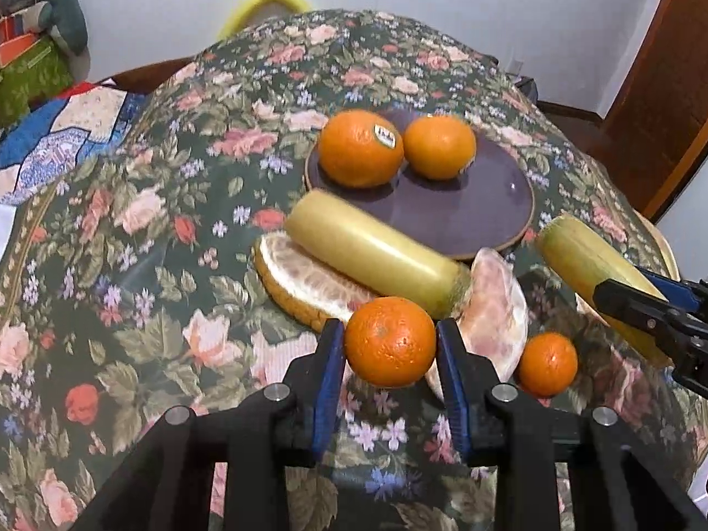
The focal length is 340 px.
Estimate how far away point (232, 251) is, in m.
0.21
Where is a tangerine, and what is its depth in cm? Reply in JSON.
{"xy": [390, 348], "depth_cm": 10.2}
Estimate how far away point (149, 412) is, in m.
0.12
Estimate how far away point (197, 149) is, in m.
0.26
